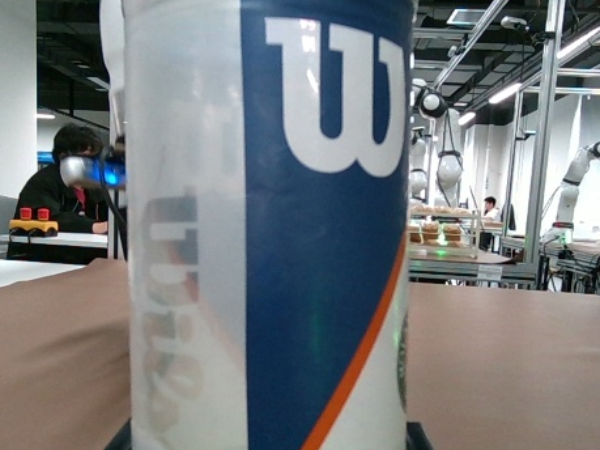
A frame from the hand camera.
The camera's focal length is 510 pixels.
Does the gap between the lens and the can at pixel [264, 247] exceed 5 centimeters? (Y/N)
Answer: Y
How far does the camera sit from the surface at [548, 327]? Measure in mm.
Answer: Its depth is about 739 millimeters.
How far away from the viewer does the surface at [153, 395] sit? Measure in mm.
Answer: Depth: 107 millimeters.
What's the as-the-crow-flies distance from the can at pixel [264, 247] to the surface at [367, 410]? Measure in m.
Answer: Best guess: 0.042 meters.
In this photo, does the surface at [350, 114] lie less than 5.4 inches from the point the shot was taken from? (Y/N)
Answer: Y
